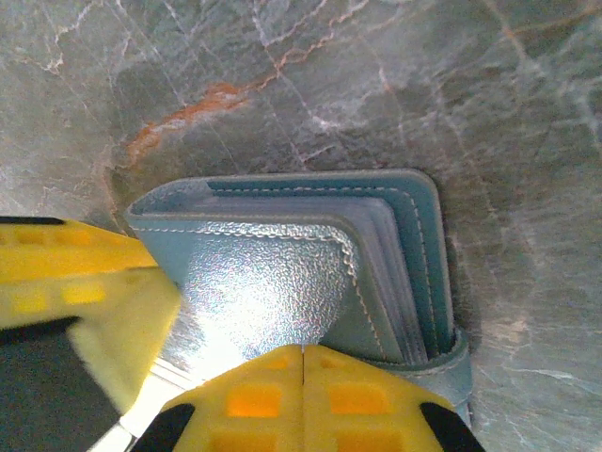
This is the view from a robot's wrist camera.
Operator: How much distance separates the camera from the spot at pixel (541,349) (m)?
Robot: Roughly 0.083 m.
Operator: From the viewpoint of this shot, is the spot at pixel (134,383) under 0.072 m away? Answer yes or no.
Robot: No.
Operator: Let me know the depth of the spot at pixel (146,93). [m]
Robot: 0.090 m, roughly.
